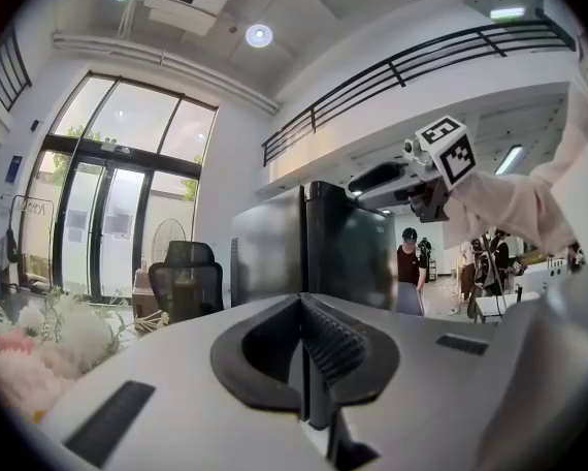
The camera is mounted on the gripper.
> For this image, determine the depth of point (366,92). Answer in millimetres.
about 1562 millimetres
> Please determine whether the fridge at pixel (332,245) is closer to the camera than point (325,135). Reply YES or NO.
YES
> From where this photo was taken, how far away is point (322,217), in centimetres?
about 23.1 centimetres
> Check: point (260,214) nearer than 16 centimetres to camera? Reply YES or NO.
NO
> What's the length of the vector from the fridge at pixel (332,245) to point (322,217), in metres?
about 0.047 metres
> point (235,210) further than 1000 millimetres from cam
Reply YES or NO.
YES
